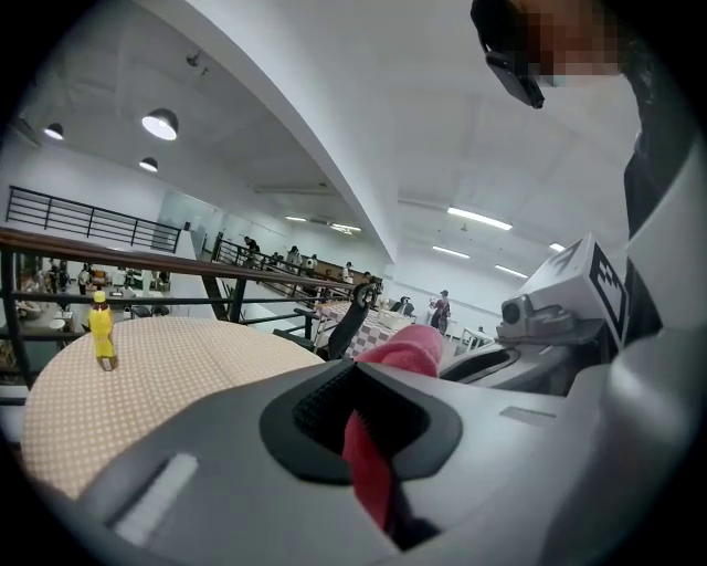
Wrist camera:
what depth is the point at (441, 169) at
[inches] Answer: Approx. 110.6 in.
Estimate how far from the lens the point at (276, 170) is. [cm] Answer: Approx. 441.4 cm.
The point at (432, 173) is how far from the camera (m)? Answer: Approx. 3.007 m.
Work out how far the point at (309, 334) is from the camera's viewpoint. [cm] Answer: Approx. 153.9 cm.
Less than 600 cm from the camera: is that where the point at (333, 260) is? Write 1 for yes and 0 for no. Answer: 0
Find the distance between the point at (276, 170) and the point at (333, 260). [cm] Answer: Approx. 405.4 cm.
